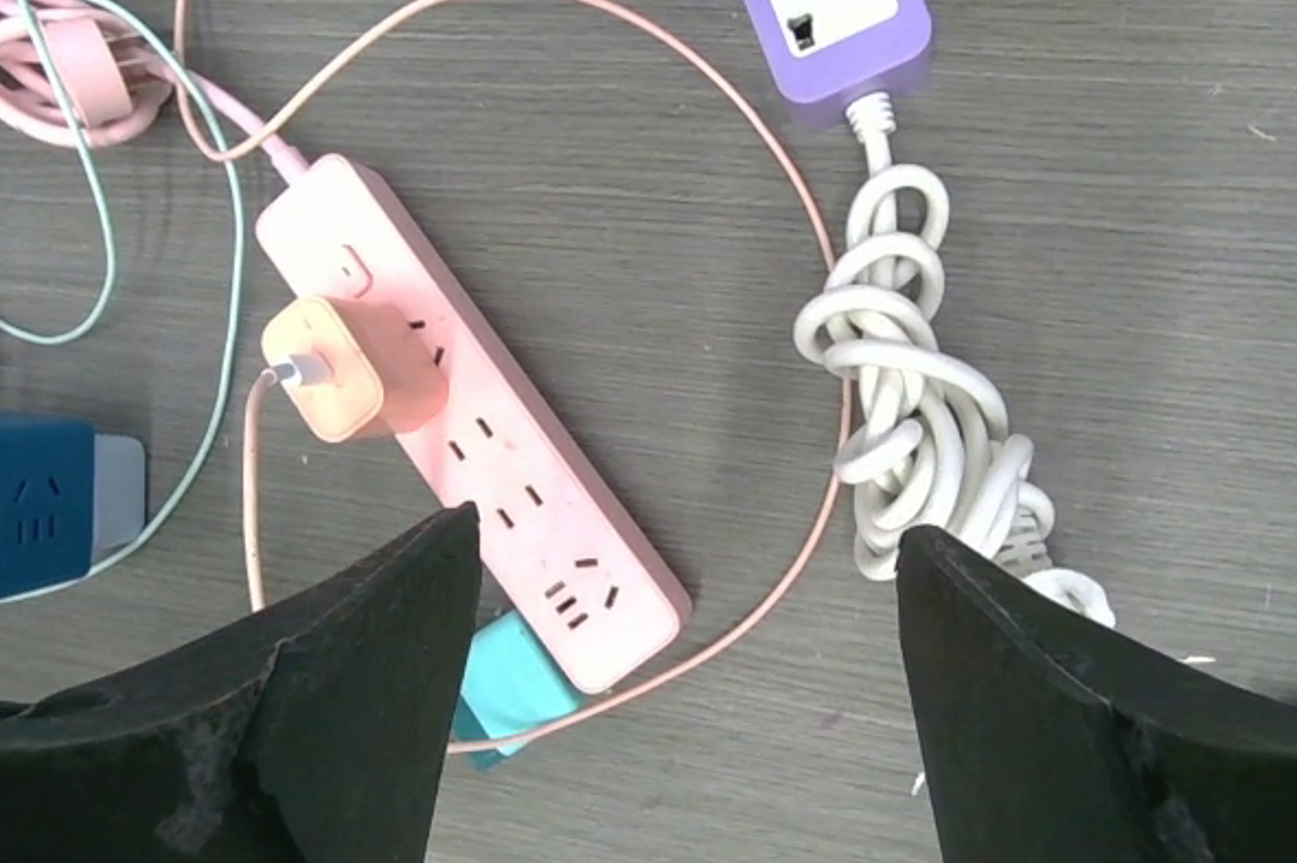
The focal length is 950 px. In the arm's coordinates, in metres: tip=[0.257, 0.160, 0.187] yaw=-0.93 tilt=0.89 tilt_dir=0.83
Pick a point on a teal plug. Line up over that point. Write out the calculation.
Teal plug: at (515, 688)
Spot straight below the gripper: (812, 478)
Error right in the picture ≈ -0.097 m
Error up in the picture ≈ -0.071 m
Picture right, in the arm's axes = (cos(yaw), sin(yaw)) = (cos(-0.93), sin(-0.93)) = (0.598, -0.802)
Picture up, in the arm's axes = (-sin(yaw), cos(yaw)) = (0.802, 0.598)
Move = error right × picture right + error up × picture up = -0.097 × (0.598, -0.802) + (-0.071) × (0.802, 0.598) = (-0.115, 0.035) m
Goal = tip + move = (0.257, 0.160) + (-0.115, 0.035) = (0.142, 0.195) m
Distance to move = √((-0.115)² + 0.035²) = 0.120 m
Lined up before the move (within 0.02 m)? 0.120 ≥ 0.02, so no
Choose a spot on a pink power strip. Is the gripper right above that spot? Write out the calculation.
Pink power strip: at (586, 579)
Spot straight below the gripper: (812, 478)
Error right in the picture ≈ -0.071 m
Error up in the picture ≈ -0.033 m
Picture right, in the arm's axes = (cos(yaw), sin(yaw)) = (cos(-0.93), sin(-0.93)) = (0.598, -0.802)
Picture up, in the arm's axes = (-sin(yaw), cos(yaw)) = (0.802, 0.598)
Move = error right × picture right + error up × picture up = -0.071 × (0.598, -0.802) + (-0.033) × (0.802, 0.598) = (-0.069, 0.037) m
Goal = tip + move = (0.257, 0.160) + (-0.069, 0.037) = (0.188, 0.197) m
Distance to move = √((-0.069)² + 0.037²) = 0.078 m
Lined up (within 0.02 m)? 0.078 ≥ 0.02, so no
